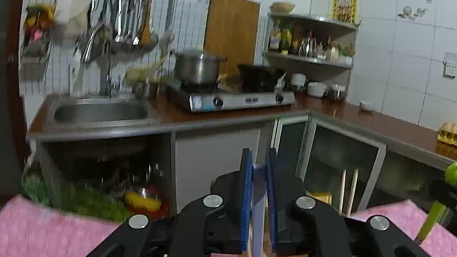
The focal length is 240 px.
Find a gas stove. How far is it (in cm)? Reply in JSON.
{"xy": [220, 97], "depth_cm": 113.7}
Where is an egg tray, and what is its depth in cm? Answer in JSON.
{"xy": [455, 134], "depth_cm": 103.3}
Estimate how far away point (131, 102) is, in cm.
111.5
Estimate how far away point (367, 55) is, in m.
1.767
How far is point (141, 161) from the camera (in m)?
1.210
